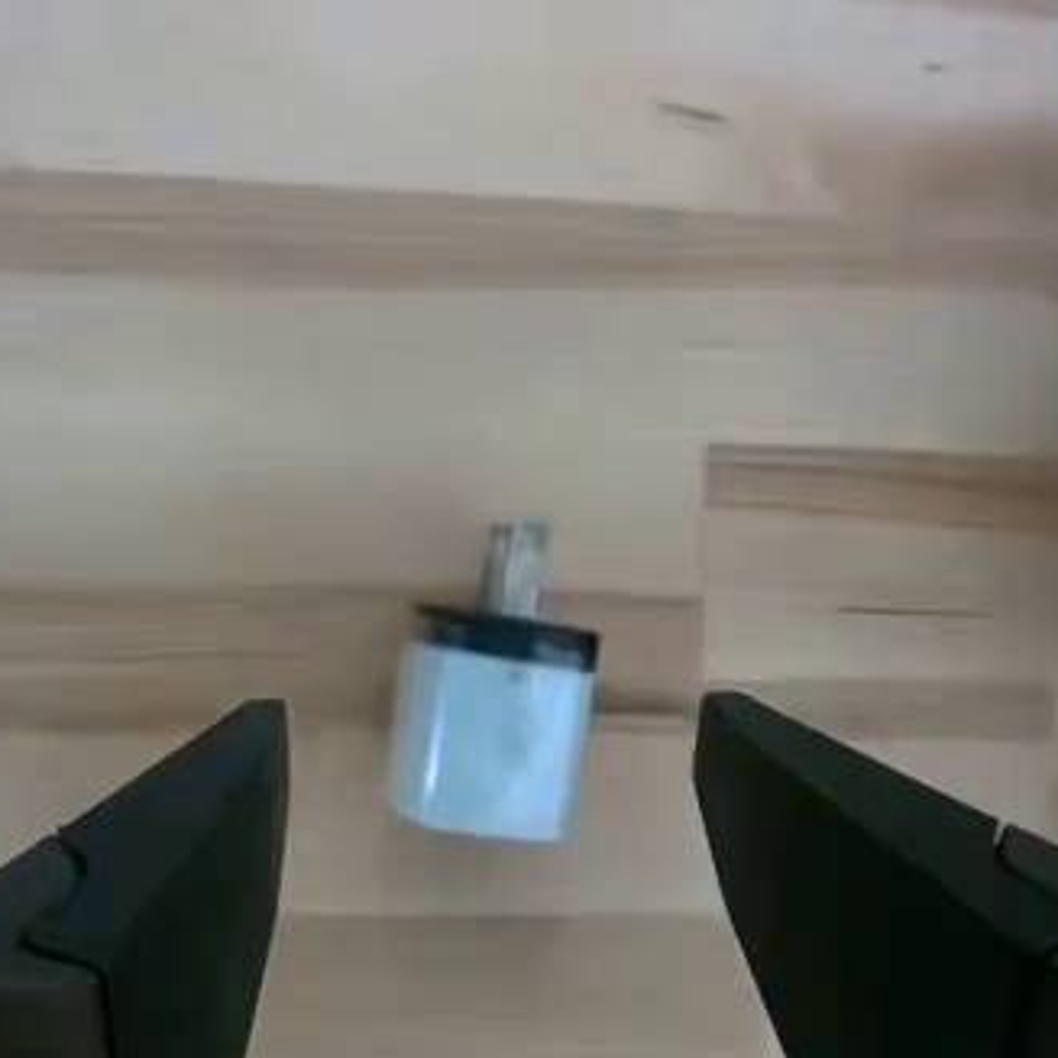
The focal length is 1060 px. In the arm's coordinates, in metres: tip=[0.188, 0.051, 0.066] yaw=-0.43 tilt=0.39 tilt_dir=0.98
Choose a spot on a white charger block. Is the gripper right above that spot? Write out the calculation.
White charger block: pixel (493, 706)
Where the gripper would land: (469, 711)
Error right in the picture ≈ 0.004 m
Error up in the picture ≈ 0.001 m
Picture right, in the arm's axes = (cos(yaw), sin(yaw)) = (cos(-0.43), sin(-0.43)) = (0.909, -0.417)
Picture up, in the arm's axes = (-sin(yaw), cos(yaw)) = (0.417, 0.909)
Move = error right · picture right + error up · picture up = 0.004 · (0.909, -0.417) + 0.001 · (0.417, 0.909) = (0.004, -0.001) m
Target = tip + move = (0.188, 0.051) + (0.004, -0.001) = (0.192, 0.050) m
Length of the move = √(0.004² + (-0.001)²) = 0.004 m
Lined up (within 0.02 m)? 0.004 < 0.02, so yes
